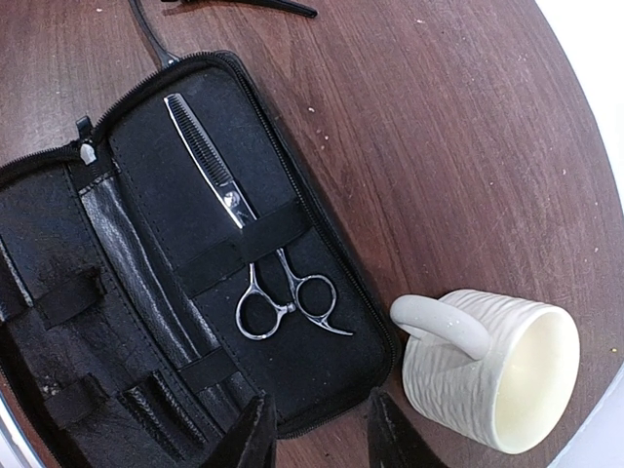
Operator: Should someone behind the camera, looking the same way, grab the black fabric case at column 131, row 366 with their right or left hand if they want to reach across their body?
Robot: right
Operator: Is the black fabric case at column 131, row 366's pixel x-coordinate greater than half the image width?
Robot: no
